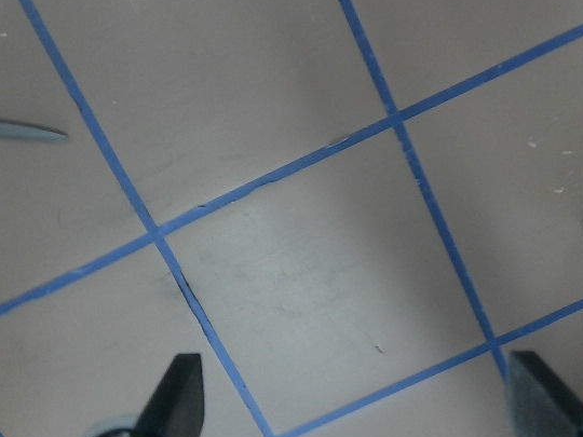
In three-dimensional space, how far apart are the spot at pixel <35, 298> and the spot at pixel <328, 303>? Answer in millimeters. Roughly is fine. 275 millimetres
Can you estimate how far the spot at pixel <63, 240> is from the spot at pixel <234, 62>? Answer in millimeters. Roughly is fine. 227 millimetres
Looking at this photo, what's the depth of the spot at pixel <328, 303>? Answer in millimeters. Roughly is fine. 471 millimetres
